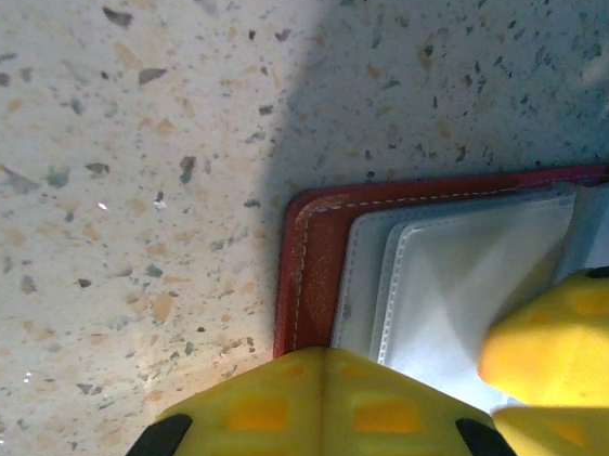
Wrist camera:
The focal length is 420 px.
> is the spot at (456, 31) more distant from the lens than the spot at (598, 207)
no
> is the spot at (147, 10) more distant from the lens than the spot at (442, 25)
no
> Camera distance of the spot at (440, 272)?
91 mm
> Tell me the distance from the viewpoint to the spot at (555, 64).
93 mm
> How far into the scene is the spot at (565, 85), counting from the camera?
98 mm
